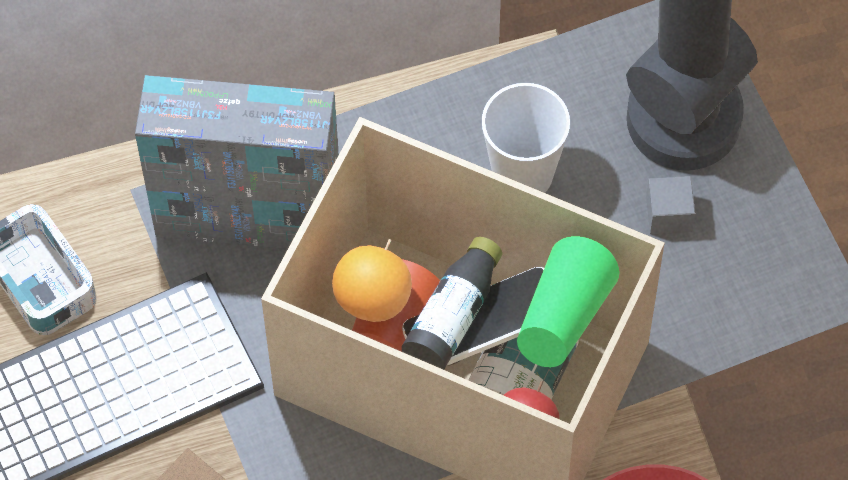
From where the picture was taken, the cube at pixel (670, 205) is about 9.2 feet away.
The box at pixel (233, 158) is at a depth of 8.8 feet.
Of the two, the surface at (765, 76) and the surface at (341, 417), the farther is the surface at (765, 76).
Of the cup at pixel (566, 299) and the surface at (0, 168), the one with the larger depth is the surface at (0, 168).
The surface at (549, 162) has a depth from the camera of 9.1 feet.
